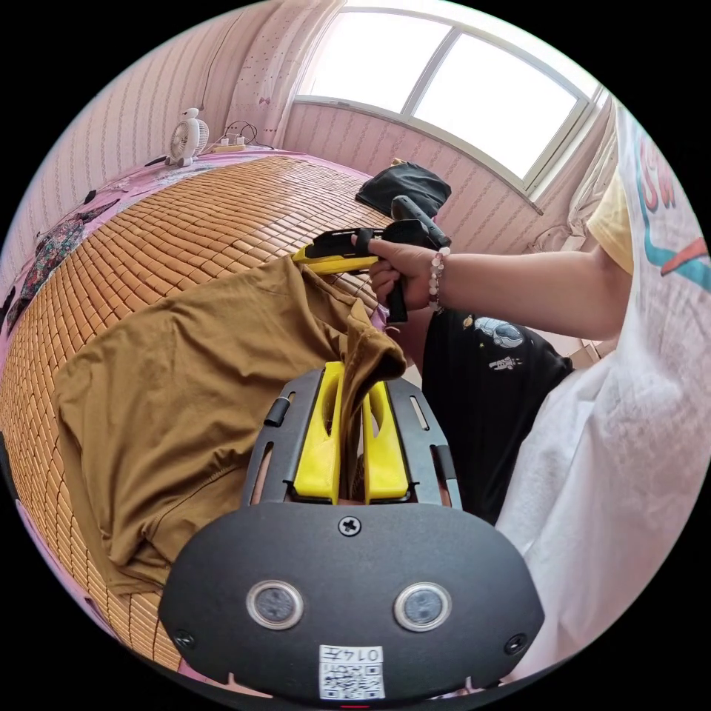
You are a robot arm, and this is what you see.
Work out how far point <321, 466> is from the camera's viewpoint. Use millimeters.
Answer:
67 millimeters
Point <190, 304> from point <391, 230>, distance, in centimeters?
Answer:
29.6 centimeters
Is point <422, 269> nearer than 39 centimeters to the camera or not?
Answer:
Yep
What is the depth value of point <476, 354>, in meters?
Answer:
0.256 meters
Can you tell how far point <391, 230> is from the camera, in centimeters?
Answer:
25.1 centimeters
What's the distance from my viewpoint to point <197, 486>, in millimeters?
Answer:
145 millimeters
